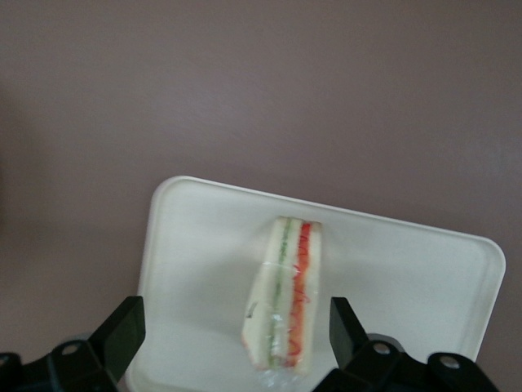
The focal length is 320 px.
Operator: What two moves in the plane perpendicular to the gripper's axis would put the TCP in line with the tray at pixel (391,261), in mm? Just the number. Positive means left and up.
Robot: (-152, -43)
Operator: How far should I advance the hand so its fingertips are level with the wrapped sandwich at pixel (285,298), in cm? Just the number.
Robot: 10.6
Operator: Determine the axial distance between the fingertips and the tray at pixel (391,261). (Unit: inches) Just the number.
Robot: 6.8
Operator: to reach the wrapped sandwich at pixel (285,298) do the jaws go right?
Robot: Yes.
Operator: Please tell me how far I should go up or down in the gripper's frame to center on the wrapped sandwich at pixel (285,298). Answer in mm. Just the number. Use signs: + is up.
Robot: -52
